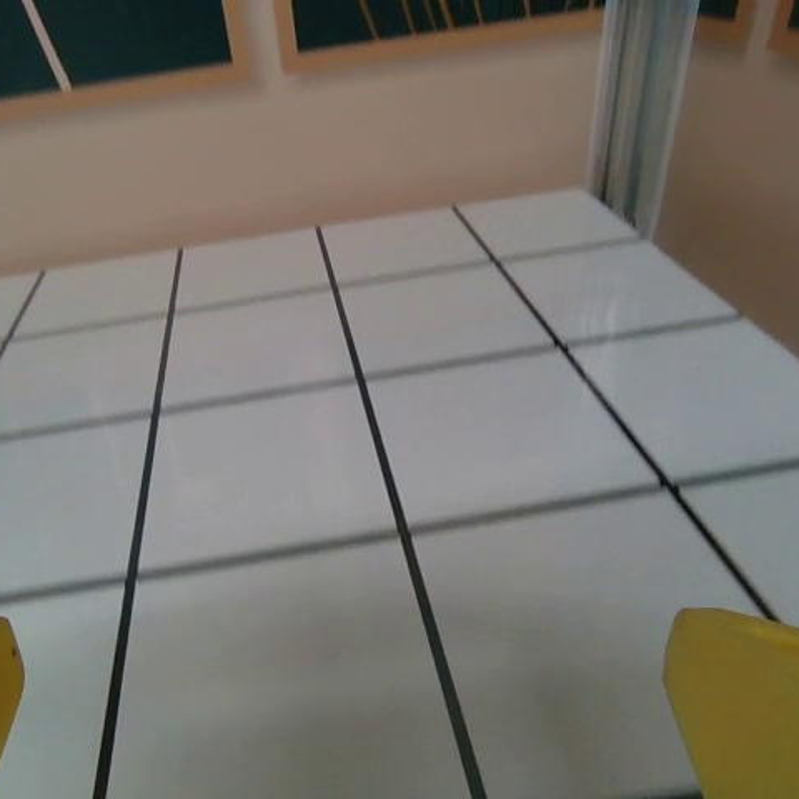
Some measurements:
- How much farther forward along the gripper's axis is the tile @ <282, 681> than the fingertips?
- About 72 mm
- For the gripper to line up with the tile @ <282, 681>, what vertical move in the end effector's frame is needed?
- Down by 90 mm
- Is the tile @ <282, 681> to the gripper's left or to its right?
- Left
